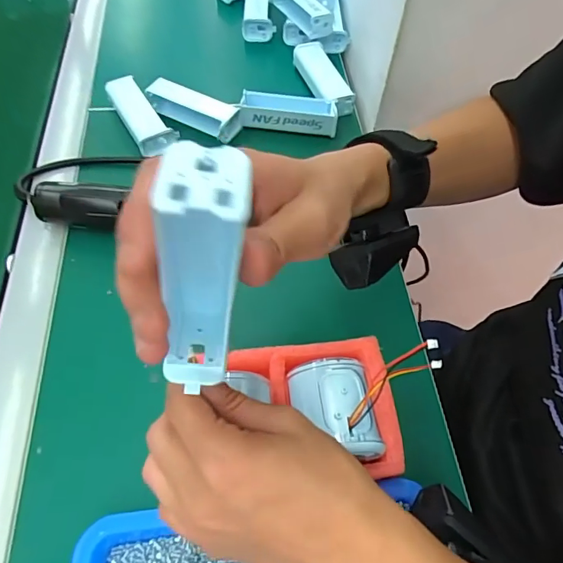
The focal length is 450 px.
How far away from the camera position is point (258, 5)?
646mm

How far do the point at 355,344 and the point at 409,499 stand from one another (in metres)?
0.102

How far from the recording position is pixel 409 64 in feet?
1.446

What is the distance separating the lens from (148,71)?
0.813 m

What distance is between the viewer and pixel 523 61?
0.480 metres

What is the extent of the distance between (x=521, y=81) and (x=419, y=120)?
7.54 inches

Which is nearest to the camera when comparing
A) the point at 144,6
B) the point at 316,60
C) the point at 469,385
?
the point at 469,385

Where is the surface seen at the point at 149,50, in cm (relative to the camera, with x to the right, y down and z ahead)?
(-22.9, -40.2, 78.4)

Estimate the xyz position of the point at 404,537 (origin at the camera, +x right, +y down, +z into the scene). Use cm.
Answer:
(5.3, 11.0, 19.4)

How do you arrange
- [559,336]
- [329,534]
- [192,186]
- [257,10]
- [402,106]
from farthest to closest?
[257,10]
[402,106]
[559,336]
[329,534]
[192,186]

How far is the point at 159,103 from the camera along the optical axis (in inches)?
19.33

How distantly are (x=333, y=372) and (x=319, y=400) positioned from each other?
0.76 inches

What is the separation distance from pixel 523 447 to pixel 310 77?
0.455m

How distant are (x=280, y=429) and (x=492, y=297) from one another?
0.676m

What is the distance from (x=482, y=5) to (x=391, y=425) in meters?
0.389

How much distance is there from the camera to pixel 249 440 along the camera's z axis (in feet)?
0.629

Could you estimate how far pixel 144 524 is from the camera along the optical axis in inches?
10.46

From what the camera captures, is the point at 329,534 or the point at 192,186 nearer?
the point at 192,186

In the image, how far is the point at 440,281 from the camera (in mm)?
772

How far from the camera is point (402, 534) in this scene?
7.64 inches

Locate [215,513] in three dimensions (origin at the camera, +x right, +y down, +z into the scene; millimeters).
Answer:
(-27, 95, 184)

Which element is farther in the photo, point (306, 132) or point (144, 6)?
point (144, 6)

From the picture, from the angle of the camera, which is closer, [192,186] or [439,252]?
[192,186]
